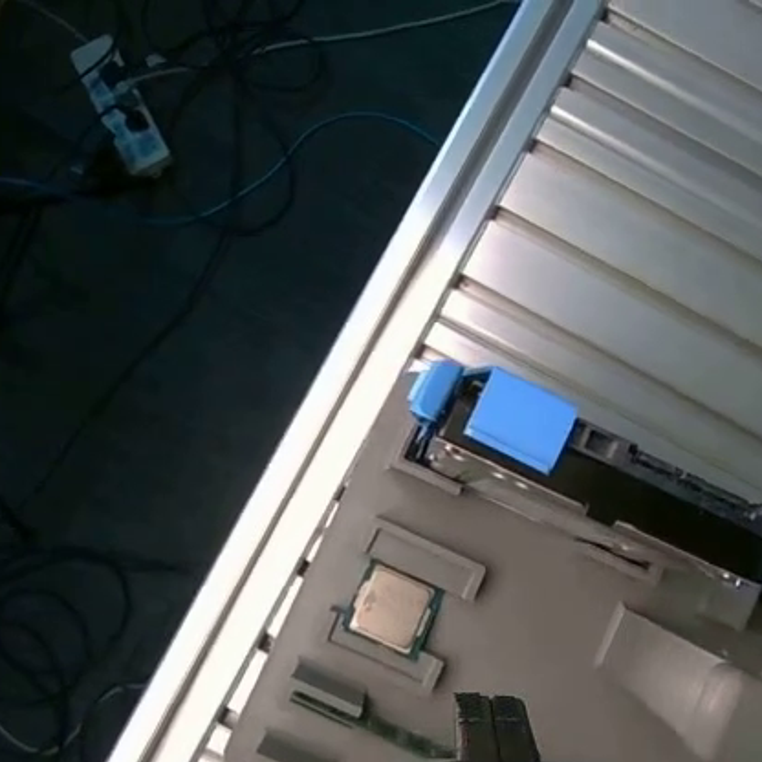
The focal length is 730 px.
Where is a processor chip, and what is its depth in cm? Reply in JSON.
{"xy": [394, 605], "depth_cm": 33.3}
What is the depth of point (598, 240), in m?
0.360
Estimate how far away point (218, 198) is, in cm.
116.9
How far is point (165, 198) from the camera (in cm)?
116.5
